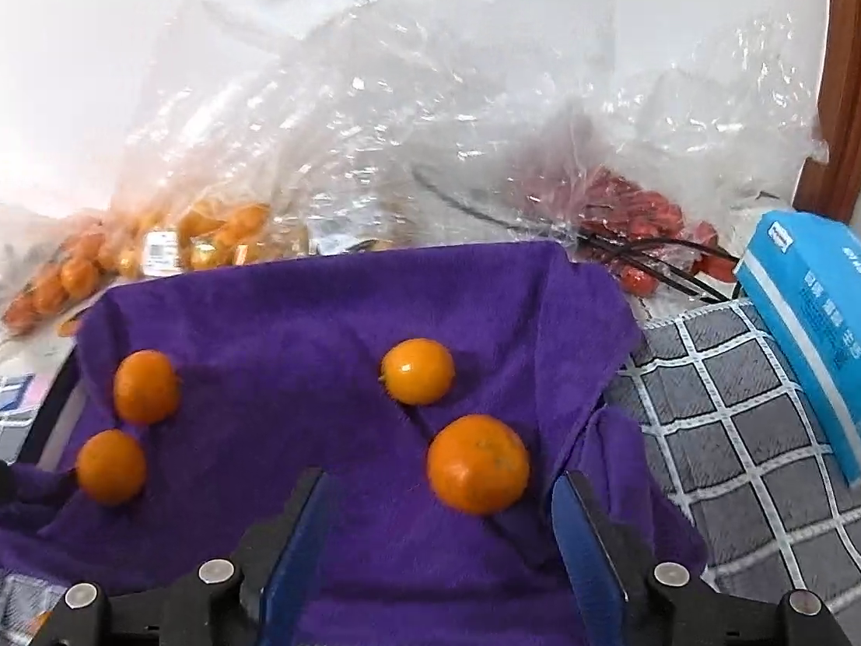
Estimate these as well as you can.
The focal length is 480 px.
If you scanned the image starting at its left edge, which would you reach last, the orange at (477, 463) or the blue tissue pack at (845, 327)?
the blue tissue pack

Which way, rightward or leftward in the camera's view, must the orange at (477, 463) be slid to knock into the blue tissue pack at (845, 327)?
rightward

